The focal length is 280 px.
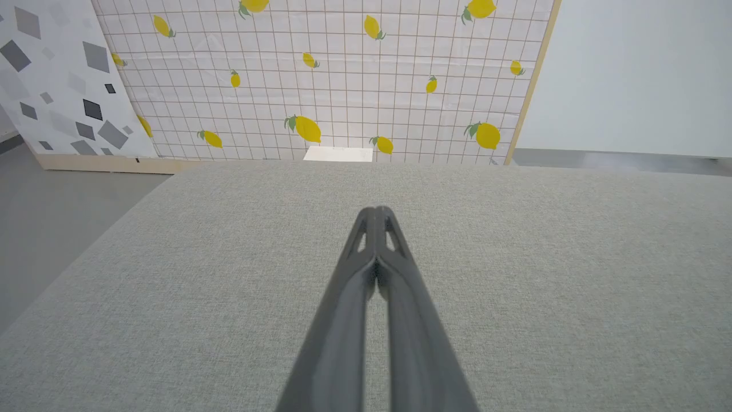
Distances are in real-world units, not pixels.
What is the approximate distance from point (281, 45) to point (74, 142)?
3.080 feet

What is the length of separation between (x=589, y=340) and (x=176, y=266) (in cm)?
36.8

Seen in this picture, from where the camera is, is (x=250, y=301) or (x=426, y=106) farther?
(x=426, y=106)

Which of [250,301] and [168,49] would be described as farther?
[168,49]

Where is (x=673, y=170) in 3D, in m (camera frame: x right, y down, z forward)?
(1.339, -0.105, 1.140)

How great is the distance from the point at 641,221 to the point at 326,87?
0.787 m

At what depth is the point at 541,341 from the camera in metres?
0.206

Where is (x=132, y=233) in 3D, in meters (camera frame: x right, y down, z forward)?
(-0.275, 0.046, 0.323)

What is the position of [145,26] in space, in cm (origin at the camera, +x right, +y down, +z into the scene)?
(-62.8, -48.6, 77.0)

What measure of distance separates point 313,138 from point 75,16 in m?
0.763

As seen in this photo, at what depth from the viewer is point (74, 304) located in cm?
24.2

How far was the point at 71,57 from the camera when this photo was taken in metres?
0.824

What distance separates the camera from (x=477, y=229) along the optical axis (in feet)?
1.006

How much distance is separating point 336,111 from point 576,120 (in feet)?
3.006

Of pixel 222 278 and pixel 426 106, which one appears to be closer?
pixel 222 278

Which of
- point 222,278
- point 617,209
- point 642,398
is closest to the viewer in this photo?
point 642,398

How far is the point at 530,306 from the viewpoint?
229 millimetres

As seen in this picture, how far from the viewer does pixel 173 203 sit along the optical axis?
0.372 metres

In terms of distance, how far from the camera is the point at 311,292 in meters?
0.245

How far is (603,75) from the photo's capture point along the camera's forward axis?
951mm

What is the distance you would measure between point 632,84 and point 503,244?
1.155m

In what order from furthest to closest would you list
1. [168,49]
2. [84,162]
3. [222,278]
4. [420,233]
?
[84,162], [168,49], [420,233], [222,278]

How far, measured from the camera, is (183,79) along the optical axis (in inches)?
33.82
